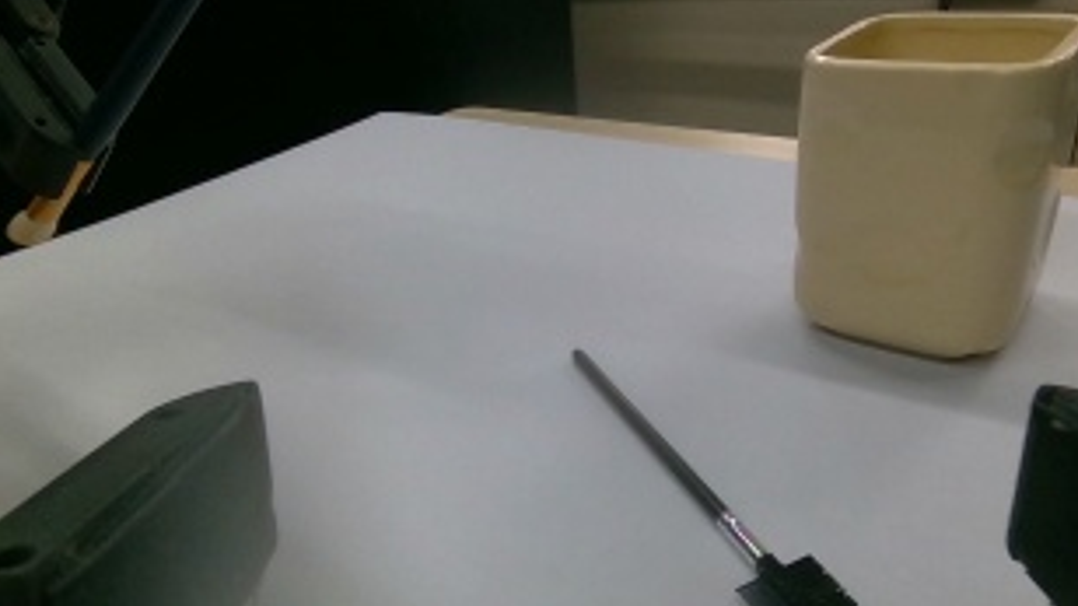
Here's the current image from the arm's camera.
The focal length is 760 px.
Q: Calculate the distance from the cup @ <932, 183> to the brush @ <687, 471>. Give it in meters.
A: 0.125 m
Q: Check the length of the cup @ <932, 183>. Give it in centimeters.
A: 13.3 cm
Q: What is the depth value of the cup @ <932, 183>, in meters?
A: 0.250 m
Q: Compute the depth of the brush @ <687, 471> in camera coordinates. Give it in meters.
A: 0.251 m
